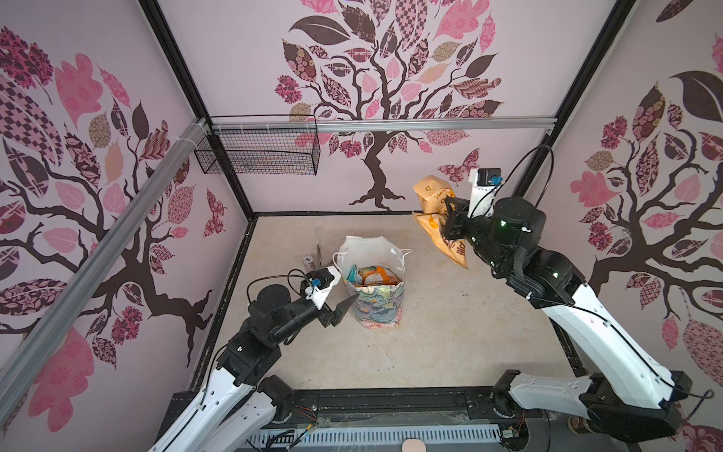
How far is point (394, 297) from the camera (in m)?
0.76
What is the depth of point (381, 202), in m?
1.25
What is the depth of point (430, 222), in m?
0.58
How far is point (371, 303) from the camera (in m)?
0.76
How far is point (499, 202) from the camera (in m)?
0.43
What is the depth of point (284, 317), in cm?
50.1
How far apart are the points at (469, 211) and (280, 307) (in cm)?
38.2
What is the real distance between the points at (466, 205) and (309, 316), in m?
0.39
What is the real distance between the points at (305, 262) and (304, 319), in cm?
45.4
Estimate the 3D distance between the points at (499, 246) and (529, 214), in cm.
6.4
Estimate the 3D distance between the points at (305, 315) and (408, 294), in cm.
50.6
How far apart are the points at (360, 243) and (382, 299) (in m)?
0.19
